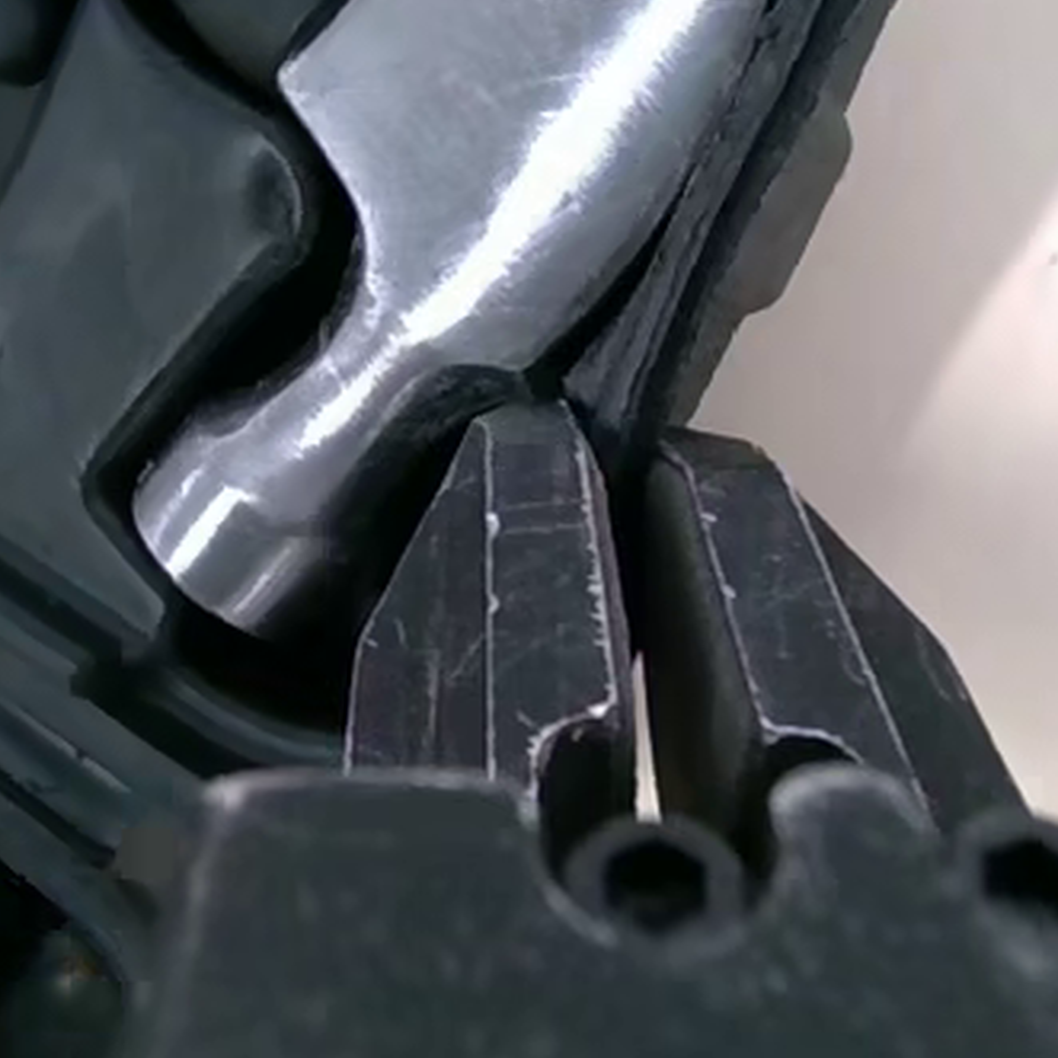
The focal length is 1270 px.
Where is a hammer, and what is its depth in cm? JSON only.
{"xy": [506, 107], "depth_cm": 9.8}
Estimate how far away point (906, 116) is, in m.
0.138
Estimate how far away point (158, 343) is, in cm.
11.1
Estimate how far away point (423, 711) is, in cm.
6.7
